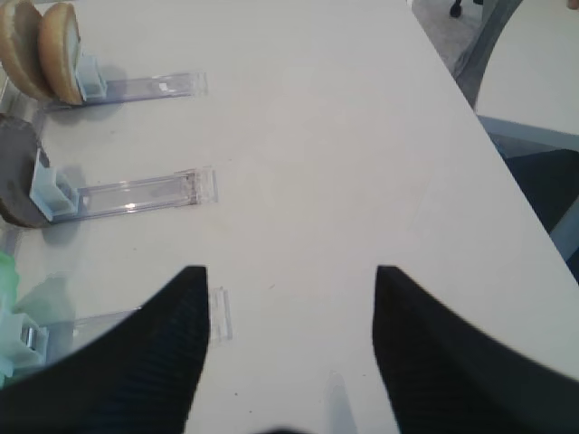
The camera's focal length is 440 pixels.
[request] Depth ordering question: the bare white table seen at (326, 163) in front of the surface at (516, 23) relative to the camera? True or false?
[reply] True.
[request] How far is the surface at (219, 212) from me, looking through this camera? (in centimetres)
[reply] It's roughly 38.8 cm from the lens.
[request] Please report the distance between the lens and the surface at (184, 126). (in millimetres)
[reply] 452 mm, roughly.
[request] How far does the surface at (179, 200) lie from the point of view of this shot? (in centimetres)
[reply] That's 39.6 cm.
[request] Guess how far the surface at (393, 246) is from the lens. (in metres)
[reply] Approximately 0.366 m.
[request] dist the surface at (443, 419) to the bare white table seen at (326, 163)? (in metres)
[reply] Just about 0.356 m.
